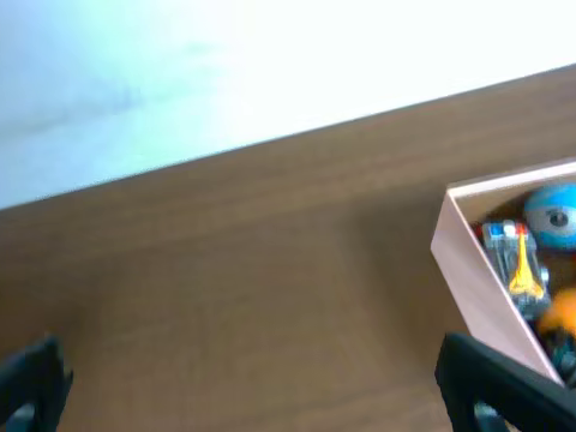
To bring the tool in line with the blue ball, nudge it right.
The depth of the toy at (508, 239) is 35.0 cm.
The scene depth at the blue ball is 33.4 cm.
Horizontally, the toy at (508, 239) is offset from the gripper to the right.
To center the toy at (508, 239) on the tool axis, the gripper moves 22.7 cm to the right and 10.0 cm down.
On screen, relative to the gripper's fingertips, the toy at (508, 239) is higher.
